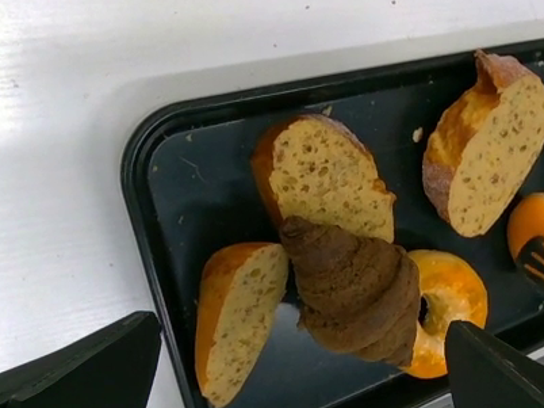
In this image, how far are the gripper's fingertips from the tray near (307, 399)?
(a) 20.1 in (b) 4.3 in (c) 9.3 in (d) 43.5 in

c

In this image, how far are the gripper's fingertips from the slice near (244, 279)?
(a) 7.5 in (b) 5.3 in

b

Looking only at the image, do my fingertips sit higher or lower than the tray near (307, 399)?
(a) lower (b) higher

b

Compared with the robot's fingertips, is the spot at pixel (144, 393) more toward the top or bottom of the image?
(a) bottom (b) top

a

